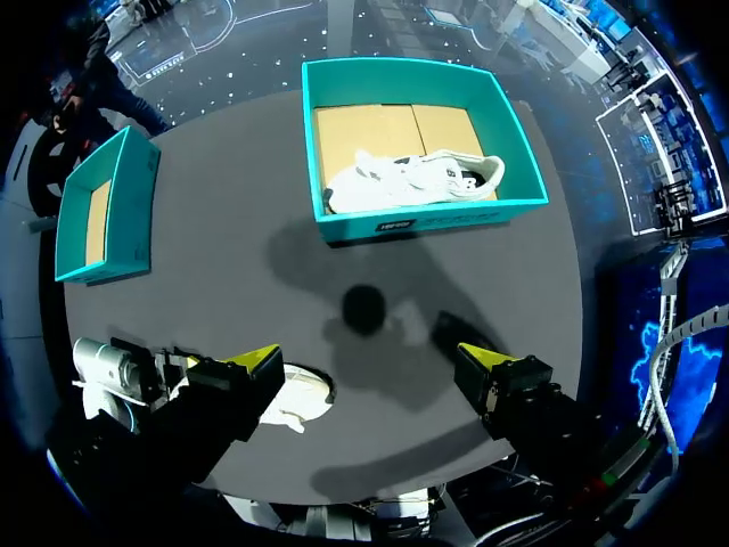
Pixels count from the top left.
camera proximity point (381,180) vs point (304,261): point (381,180)
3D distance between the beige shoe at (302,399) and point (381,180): 354 millimeters
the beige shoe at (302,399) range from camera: 321 millimeters
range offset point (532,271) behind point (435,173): 118 millimeters
